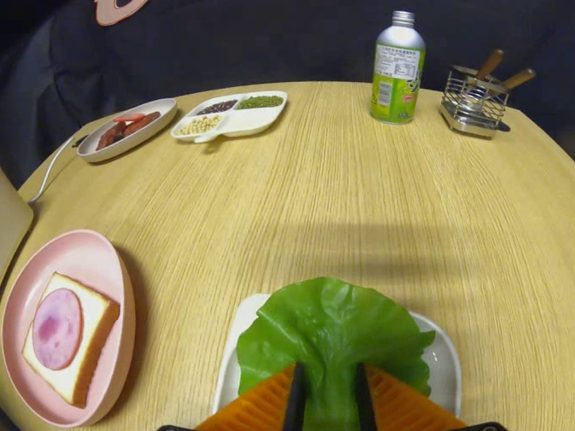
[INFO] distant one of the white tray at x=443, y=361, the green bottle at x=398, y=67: green bottle
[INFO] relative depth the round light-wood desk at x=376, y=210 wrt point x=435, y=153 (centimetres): -5.3
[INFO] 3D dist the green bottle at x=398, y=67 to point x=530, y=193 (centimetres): 22.6
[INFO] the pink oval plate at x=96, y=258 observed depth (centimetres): 22.0
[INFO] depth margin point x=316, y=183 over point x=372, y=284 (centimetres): 8.9
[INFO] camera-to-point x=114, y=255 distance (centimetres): 19.4
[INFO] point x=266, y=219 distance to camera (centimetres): 24.3
